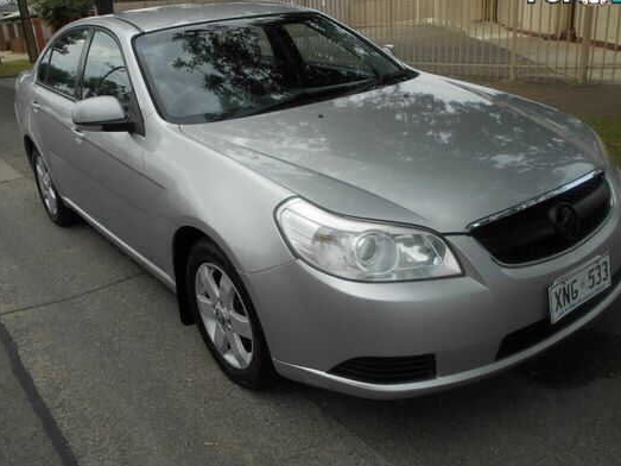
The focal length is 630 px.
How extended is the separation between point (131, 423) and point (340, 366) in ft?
3.38

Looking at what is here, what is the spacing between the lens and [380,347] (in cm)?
222

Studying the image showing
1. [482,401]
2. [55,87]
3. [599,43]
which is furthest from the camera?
[599,43]

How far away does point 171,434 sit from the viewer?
8.70 ft

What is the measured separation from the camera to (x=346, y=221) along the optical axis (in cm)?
227

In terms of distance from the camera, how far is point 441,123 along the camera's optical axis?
303 cm

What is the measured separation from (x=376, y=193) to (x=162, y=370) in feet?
4.86

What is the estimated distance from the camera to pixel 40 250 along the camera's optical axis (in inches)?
190

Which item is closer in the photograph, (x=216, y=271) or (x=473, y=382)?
(x=473, y=382)

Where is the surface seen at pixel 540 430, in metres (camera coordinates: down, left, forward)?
(0.77, -0.90, 2.50)

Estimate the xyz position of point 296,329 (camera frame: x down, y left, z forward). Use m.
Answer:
(0.36, 0.05, 2.36)

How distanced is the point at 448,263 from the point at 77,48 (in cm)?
328

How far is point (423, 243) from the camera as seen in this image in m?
2.25

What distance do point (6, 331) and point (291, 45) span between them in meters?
2.37

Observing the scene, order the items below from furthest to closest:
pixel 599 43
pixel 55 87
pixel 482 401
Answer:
pixel 599 43 → pixel 55 87 → pixel 482 401

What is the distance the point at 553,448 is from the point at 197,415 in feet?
4.76

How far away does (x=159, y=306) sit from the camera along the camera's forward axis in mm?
3774

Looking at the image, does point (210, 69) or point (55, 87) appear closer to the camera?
point (210, 69)

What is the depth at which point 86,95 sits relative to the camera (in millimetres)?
4018

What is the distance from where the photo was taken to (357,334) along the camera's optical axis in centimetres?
223

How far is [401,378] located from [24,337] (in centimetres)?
229

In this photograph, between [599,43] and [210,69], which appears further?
[599,43]

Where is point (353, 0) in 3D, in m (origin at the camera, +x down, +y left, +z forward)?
(-4.62, -0.85, 12.59)
